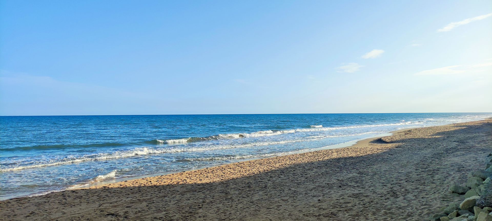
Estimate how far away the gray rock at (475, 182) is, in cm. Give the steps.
Edges: (466, 182), (482, 182)
Physical span ≈ 36.8 cm
Span in pixels = 482 - 466 = 16 px
Focal length ≈ 250 px
Distance from the camera = focal length * physical span / span in pixels = 250 * 36.8 / 16 = 575.0 cm
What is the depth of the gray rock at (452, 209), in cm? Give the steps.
Edges: (443, 212), (459, 203)
Physical span ≈ 32.8 cm
Span in pixels = sqrt((459 - 443)^2 + (212 - 203)^2) = 18 px
Distance from the camera = focal length * physical span / span in pixels = 250 * 32.8 / 18 = 455.6 cm
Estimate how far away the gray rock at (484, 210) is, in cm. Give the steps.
Edges: (473, 210), (490, 210)
Physical span ≈ 27.0 cm
Span in pixels = 490 - 473 = 17 px
Distance from the camera = focal length * physical span / span in pixels = 250 * 27.0 / 17 = 397.1 cm
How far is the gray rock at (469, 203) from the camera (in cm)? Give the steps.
Edges: (459, 208), (480, 196)
Physical span ≈ 40.5 cm
Span in pixels = sqrt((480 - 459)^2 + (208 - 196)^2) = 24 px
Distance from the camera = focal length * physical span / span in pixels = 250 * 40.5 / 24 = 421.9 cm
